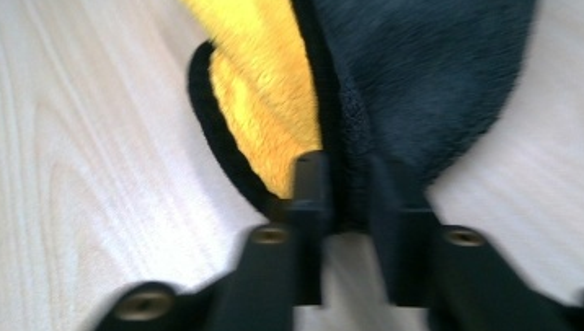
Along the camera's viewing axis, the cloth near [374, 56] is 10.0 cm out.
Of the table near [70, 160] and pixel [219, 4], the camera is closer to pixel [219, 4].
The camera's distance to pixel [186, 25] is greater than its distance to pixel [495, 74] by 7.8 cm.
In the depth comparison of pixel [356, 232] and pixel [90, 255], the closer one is pixel [356, 232].
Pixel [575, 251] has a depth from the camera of 10.7 cm.
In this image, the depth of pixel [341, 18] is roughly 10.5 cm.
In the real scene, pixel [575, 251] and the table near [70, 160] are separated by 19.0 cm, point to point.
